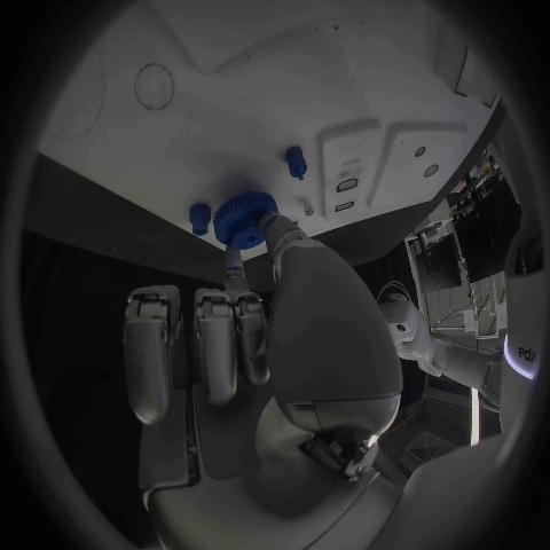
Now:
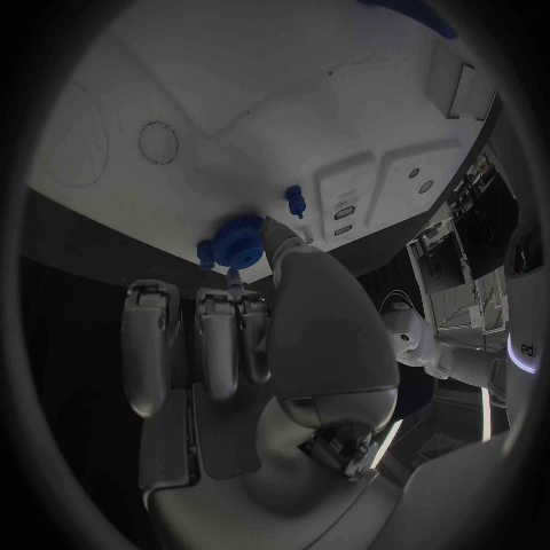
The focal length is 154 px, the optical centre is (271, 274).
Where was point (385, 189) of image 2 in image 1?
[390, 165]
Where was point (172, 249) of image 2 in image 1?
[164, 213]
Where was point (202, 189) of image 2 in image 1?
[197, 142]
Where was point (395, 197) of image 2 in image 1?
[400, 177]
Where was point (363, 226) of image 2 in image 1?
[365, 206]
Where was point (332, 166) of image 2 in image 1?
[336, 129]
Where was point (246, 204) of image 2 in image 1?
[244, 163]
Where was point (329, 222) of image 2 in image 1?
[330, 194]
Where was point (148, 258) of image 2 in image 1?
[139, 224]
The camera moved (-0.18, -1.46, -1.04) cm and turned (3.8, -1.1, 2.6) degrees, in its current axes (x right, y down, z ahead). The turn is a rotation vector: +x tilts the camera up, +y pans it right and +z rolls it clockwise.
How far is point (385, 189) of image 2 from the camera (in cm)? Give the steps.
Match in image 1: (390, 165)
Lens distortion: too large to triangulate
Depth ~ 12.5 cm
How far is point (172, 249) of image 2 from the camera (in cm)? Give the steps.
Match in image 1: (164, 213)
Lens distortion: too large to triangulate
Depth ~ 14.6 cm
